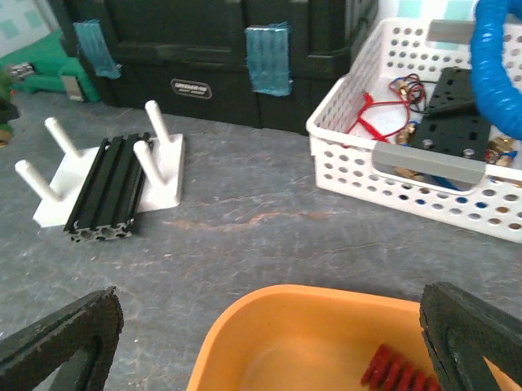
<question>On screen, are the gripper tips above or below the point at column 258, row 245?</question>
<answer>below</answer>
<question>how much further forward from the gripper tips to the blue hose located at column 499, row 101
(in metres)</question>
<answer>0.180</answer>
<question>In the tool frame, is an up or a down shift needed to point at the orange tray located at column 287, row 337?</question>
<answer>down</answer>
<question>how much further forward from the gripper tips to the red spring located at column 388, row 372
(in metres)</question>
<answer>0.053</answer>
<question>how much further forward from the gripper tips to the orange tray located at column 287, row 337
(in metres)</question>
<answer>0.084</answer>
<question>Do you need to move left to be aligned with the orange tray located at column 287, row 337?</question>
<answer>no</answer>
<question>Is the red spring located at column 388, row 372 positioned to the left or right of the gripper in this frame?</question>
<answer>right</answer>
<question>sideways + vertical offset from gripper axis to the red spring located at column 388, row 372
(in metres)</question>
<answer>right by 0.078, then down by 0.112</answer>
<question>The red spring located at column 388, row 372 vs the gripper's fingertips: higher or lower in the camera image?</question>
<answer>lower</answer>
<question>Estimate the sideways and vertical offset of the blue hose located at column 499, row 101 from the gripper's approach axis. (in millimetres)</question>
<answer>right by 181, then up by 28</answer>
